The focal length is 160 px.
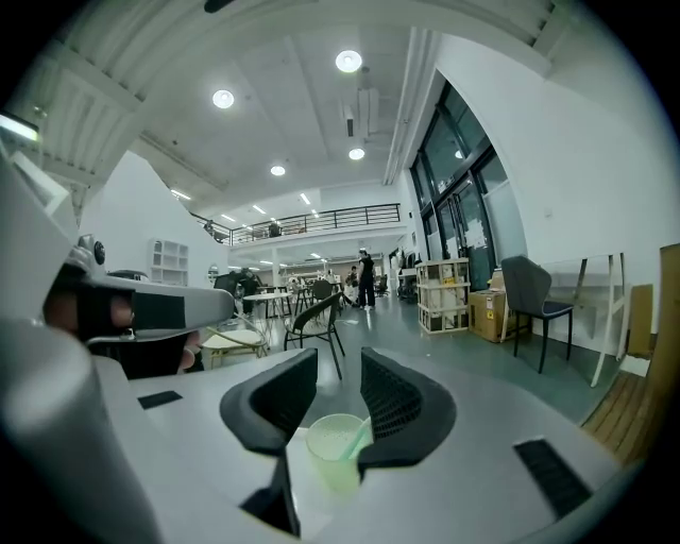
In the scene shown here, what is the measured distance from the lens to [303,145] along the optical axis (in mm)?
4560

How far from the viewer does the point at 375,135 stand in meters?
4.167

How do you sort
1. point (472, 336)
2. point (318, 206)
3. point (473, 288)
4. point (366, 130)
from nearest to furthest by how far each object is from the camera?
point (472, 336) < point (473, 288) < point (366, 130) < point (318, 206)

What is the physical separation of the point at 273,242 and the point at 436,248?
5616 mm

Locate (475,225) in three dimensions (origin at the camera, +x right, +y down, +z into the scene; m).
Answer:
(2.540, -0.793, 2.386)

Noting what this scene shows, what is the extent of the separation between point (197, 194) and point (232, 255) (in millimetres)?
3621

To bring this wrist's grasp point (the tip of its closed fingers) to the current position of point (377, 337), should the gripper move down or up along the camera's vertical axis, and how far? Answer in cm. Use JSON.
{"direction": "down", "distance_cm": 81.3}

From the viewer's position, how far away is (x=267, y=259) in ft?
21.787

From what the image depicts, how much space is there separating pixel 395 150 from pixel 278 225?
514.4 cm

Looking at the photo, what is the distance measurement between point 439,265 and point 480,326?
0.836 metres

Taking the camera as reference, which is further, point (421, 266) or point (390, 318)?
point (390, 318)

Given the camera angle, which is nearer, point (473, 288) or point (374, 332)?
point (374, 332)

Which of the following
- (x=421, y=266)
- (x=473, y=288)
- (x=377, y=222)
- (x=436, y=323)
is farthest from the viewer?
(x=377, y=222)

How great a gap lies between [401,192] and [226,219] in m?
8.247

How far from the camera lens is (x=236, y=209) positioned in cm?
678.7

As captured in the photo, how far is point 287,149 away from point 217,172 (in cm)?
314.9

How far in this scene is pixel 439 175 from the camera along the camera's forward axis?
3365mm

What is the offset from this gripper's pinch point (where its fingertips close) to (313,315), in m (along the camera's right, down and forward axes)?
(-0.167, 0.280, 1.007)

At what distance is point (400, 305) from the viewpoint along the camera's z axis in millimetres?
3736

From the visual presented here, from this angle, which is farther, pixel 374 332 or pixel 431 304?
pixel 374 332

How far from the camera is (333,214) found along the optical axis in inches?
236.48

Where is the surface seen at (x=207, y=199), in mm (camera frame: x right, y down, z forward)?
(-6375, -3389, 6187)

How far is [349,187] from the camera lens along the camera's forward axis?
6.011 metres

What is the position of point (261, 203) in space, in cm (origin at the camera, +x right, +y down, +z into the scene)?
(-350.1, -298.6, 665.3)

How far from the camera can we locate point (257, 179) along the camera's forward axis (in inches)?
228.54

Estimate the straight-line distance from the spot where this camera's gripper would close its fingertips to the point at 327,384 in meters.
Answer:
1.218

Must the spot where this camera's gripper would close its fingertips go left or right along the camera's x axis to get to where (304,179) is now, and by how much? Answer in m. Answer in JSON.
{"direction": "left", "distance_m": 1.345}
